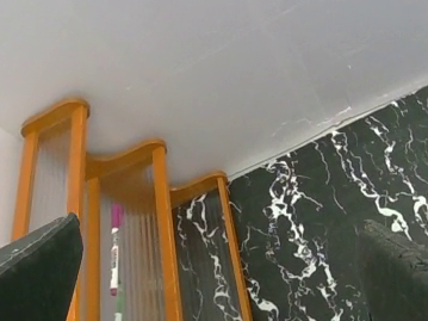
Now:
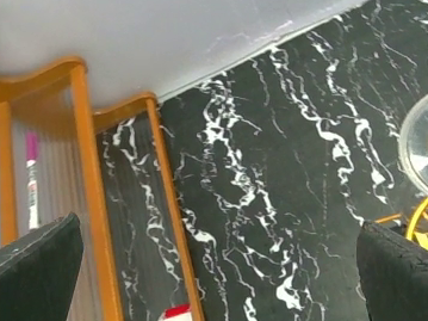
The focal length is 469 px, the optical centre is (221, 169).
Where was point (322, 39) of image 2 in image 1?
[379, 123]
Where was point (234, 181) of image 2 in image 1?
[296, 254]
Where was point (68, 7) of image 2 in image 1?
[154, 98]
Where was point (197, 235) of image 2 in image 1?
[261, 304]
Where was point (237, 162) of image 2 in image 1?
[300, 236]
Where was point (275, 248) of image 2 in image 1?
[336, 319]
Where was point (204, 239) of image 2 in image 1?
[267, 308]
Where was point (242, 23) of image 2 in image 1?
[304, 109]
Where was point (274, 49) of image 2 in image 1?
[335, 132]
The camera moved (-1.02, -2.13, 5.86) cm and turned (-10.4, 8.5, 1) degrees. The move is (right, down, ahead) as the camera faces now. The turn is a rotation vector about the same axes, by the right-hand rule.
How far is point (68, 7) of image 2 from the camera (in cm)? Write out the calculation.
In image 1: (154, 98)
Lens distortion: small
Corrected for the turn = (154, 98) rotated by (10.4, -8.5, -1) degrees = (74, 5)
Shift in x = 74 - 68 = 6 px, too small to triangulate
Estimated depth ≈ 57.1 cm
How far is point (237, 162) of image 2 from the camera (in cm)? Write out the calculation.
In image 1: (300, 236)
Lens distortion: small
Corrected for the turn = (300, 236) rotated by (10.4, -8.5, -1) degrees = (230, 149)
Shift in y = 149 - 162 = -13 px
Pixels from centre = 149 - 169 = -20 px
Depth = (focal length * move down - pixels from centre * move ahead) / shift = (469 * (-2.13) - (-20) * 5.86) / (-13) = (-998.97 - (-117.2)) / (-13) = -881.77 / (-13) = 67.8 cm
